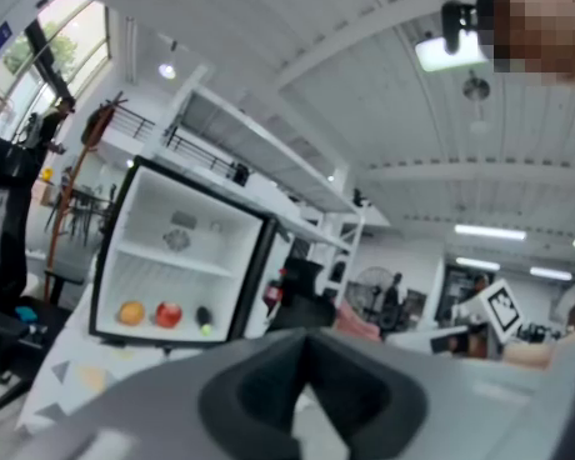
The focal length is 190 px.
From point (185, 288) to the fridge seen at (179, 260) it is 0.2 m.
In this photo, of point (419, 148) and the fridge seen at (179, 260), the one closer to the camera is the fridge seen at (179, 260).
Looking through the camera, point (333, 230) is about 2.4 m away.
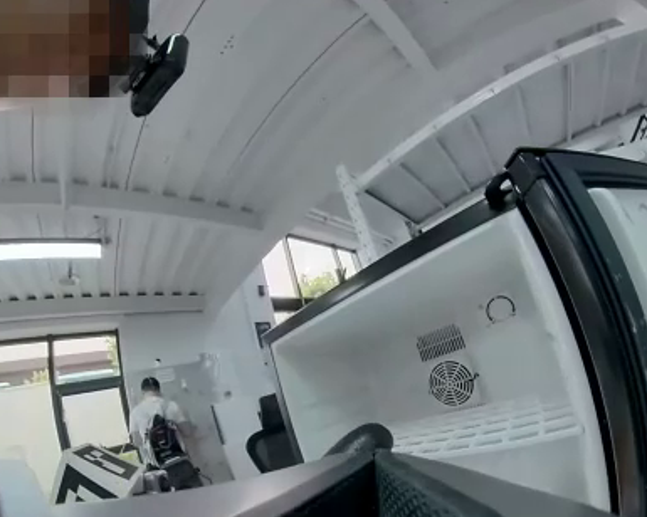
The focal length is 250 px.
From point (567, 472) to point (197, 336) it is 3.9 m.
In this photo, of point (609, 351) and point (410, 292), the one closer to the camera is point (609, 351).
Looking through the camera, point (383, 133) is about 2.0 m away.
